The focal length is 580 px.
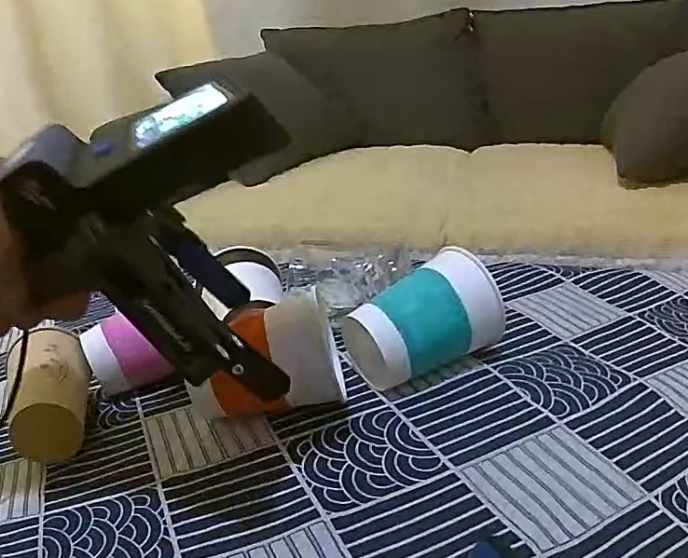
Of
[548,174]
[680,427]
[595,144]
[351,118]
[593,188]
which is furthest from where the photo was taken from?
[351,118]

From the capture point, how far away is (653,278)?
0.474 m

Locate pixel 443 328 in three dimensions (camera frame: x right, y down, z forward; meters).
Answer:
(0.062, 0.029, 0.351)

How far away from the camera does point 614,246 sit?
0.736m

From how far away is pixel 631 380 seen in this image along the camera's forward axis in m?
0.335

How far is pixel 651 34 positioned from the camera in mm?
1024

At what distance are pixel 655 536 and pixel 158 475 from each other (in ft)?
0.899

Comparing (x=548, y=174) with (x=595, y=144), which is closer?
(x=548, y=174)

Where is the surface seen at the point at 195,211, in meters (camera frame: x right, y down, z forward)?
(-0.271, -0.129, 1.040)

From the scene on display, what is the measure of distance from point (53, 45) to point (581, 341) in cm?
127.4

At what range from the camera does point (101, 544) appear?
0.252 m

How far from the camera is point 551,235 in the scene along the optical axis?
78.3cm

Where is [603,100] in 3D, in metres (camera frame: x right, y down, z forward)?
(0.569, -0.402, 1.110)

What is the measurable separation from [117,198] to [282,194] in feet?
2.660

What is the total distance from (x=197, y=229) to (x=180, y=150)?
78.7 centimetres

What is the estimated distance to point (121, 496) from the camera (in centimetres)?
29.1

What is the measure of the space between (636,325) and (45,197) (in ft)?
1.324

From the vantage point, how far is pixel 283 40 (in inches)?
53.72

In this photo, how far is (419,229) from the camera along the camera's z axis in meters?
0.869

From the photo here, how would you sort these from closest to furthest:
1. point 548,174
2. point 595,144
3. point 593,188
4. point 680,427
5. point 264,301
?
point 680,427, point 264,301, point 593,188, point 548,174, point 595,144

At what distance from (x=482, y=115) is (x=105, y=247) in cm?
119.6

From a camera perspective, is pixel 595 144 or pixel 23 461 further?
pixel 595 144

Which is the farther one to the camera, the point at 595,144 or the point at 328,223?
the point at 595,144
